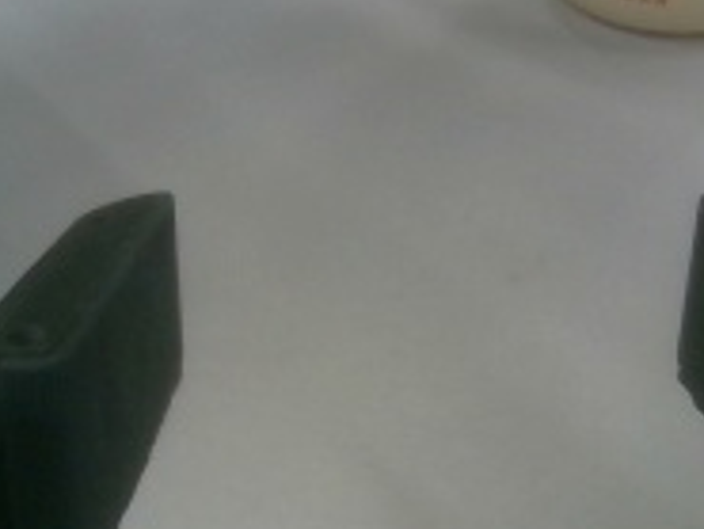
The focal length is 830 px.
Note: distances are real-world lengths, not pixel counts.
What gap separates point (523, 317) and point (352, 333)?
0.043m

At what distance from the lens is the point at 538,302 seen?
0.209 meters

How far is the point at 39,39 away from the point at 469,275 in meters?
0.220

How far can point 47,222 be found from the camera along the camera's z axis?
26.4 centimetres

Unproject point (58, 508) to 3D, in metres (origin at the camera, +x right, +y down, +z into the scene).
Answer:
(-0.024, 0.020, 0.070)

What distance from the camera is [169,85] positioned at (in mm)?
297

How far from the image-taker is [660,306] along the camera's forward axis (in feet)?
0.659

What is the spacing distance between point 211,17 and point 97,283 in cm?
26.2

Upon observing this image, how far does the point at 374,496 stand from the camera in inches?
7.40

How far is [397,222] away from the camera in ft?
0.769

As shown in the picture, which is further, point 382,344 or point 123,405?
point 382,344

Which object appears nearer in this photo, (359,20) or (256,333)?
(256,333)

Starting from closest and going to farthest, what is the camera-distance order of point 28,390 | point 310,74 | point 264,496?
1. point 28,390
2. point 264,496
3. point 310,74

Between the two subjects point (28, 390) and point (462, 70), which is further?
point (462, 70)

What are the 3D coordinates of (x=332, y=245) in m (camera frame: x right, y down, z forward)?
(-0.005, -0.006, 0.234)

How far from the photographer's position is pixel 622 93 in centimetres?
24.8

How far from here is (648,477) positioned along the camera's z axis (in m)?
0.178

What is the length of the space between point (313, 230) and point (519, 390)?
0.077 meters

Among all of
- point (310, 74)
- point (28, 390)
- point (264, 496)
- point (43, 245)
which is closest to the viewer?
point (28, 390)

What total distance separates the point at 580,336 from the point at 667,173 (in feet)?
0.191

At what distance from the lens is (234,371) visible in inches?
8.49

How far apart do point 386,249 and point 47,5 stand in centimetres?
21.4

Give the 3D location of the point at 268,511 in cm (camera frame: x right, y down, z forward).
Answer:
(-1.9, 5.5, 19.1)
